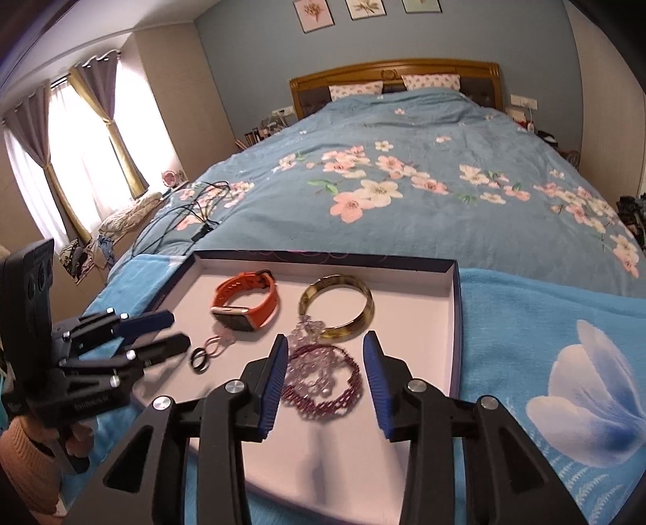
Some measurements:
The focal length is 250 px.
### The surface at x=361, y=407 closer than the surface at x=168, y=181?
Yes.

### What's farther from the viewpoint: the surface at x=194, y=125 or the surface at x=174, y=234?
The surface at x=194, y=125 is the farther one.

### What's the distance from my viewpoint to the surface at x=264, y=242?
Roughly 45.0 centimeters from the viewpoint.

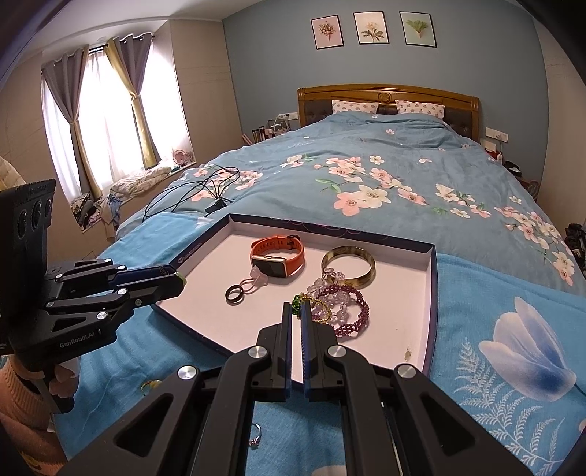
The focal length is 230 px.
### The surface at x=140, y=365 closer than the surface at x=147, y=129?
Yes.

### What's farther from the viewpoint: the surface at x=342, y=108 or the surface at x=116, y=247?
The surface at x=342, y=108 is the farther one.

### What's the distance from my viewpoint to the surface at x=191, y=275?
Roughly 28.5 centimeters from the viewpoint.

